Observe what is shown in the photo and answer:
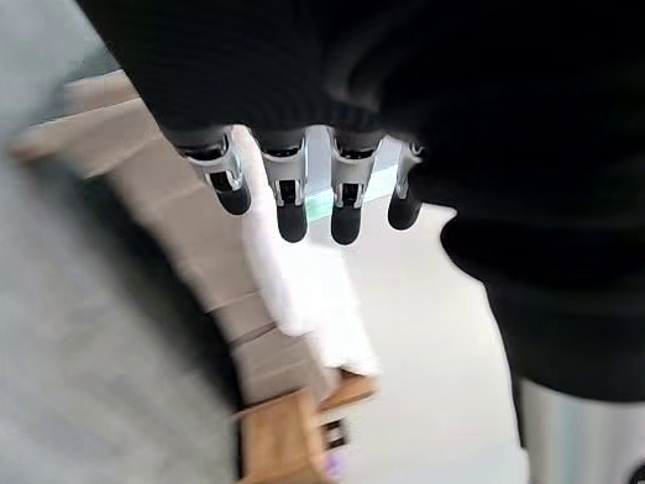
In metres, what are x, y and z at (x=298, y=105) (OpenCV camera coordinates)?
(-0.004, -0.024, 0.071)

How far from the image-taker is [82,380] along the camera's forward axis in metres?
0.959

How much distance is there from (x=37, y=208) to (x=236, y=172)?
42.63 inches

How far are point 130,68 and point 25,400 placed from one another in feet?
3.321

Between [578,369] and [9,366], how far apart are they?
1.039 metres

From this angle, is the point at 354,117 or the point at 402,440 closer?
the point at 354,117

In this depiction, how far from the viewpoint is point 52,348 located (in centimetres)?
90.2

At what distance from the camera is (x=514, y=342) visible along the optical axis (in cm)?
6.7

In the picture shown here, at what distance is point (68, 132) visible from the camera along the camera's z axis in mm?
1061

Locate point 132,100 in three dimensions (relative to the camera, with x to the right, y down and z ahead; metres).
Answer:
(-0.501, -0.369, 1.069)

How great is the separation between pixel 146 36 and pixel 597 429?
98 millimetres

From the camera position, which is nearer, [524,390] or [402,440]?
[524,390]

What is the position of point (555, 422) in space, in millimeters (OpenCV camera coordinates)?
(43, 34, 67)

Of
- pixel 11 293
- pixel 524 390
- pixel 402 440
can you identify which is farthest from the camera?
pixel 402 440

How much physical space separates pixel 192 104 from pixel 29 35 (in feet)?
4.600

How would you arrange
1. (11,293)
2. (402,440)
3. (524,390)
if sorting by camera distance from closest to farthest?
(524,390)
(11,293)
(402,440)

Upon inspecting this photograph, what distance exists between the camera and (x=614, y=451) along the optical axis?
0.064 m

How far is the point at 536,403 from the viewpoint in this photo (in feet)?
0.226

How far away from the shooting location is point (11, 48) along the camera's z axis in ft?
3.411

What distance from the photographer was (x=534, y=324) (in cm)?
6.0

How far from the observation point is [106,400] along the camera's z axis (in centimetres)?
102.1

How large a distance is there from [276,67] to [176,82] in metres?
0.020

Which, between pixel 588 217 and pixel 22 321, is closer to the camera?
pixel 588 217
